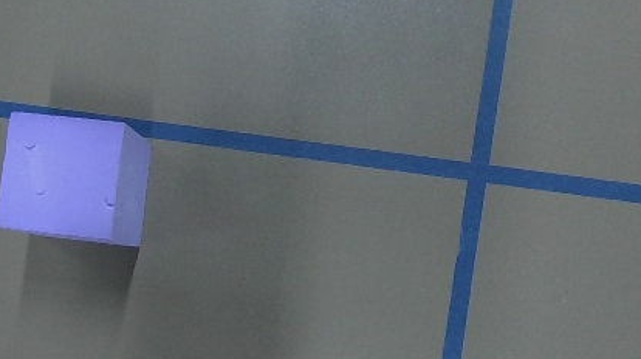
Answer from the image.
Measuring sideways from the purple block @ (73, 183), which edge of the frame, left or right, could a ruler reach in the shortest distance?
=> Left.
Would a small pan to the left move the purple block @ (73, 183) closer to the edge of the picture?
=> No.
